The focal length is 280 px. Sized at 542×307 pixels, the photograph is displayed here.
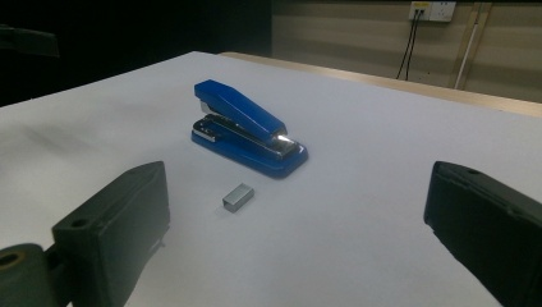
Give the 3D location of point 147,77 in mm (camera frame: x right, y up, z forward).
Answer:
(-228, 143, 514)

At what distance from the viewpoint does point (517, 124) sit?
0.299 metres

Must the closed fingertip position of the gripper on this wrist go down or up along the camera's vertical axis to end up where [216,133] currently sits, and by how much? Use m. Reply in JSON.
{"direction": "up", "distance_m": 0.030}

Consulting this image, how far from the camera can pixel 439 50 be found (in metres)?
1.256

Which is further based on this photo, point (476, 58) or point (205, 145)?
point (476, 58)

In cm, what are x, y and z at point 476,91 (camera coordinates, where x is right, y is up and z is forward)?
(94.1, 28.6, 125.5)

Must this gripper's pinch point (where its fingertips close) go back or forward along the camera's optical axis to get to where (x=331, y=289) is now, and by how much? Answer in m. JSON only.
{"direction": "forward", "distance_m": 0.050}

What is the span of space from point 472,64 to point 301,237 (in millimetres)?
1419

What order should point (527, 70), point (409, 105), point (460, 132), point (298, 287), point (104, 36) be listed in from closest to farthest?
point (298, 287) → point (460, 132) → point (409, 105) → point (104, 36) → point (527, 70)

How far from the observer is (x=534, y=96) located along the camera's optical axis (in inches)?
45.30

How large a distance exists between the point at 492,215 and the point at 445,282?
0.121 m

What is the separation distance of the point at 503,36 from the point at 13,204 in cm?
155.7

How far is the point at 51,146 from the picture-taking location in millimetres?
320

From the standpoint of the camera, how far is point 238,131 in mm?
279

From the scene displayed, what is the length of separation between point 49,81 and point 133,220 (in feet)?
2.771

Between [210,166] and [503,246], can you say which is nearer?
[503,246]

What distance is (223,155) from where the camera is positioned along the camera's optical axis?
0.284 metres

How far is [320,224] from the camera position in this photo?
0.203 metres

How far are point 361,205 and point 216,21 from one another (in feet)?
3.422

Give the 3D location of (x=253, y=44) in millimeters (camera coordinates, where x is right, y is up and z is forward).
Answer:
(-74, 508, 1278)

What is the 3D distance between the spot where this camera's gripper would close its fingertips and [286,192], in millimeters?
123

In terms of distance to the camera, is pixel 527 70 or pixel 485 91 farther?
pixel 485 91

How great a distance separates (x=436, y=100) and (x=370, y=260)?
27.6 cm

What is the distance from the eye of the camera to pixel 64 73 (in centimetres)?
71.9

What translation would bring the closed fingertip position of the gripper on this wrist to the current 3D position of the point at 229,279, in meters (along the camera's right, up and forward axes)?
(-0.034, -0.070, 0.059)

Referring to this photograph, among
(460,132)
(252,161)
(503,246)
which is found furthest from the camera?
(460,132)

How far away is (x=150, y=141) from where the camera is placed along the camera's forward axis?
0.318 m
